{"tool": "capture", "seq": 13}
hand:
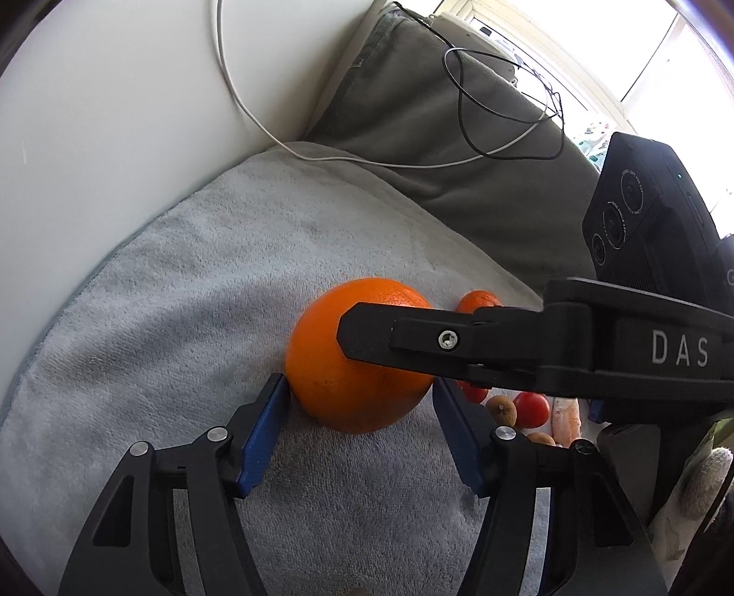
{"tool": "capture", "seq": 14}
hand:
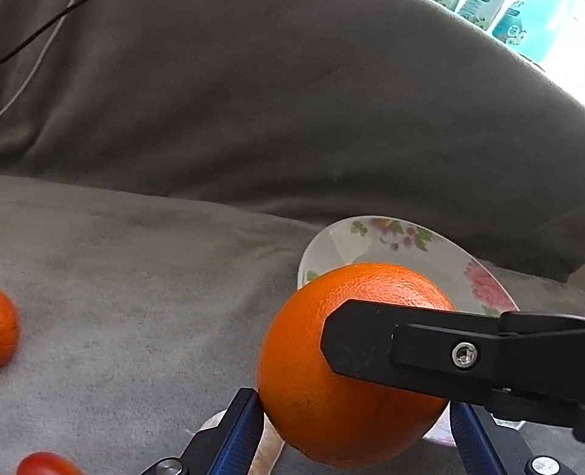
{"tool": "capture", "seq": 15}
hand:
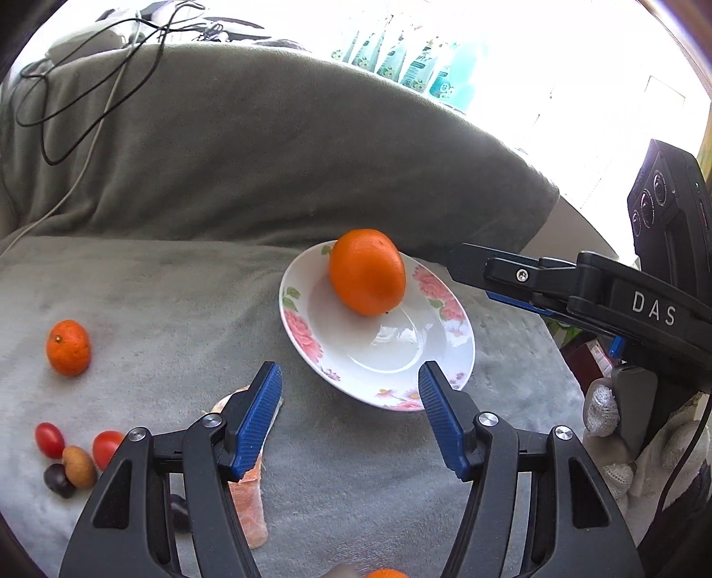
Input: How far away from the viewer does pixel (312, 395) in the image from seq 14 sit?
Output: 3.8 inches.
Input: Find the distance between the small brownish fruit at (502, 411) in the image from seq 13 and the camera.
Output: 6.5 inches.
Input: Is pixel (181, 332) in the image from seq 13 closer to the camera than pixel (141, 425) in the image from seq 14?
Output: Yes.
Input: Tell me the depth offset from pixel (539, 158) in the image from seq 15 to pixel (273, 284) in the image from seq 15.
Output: -35.4 inches.
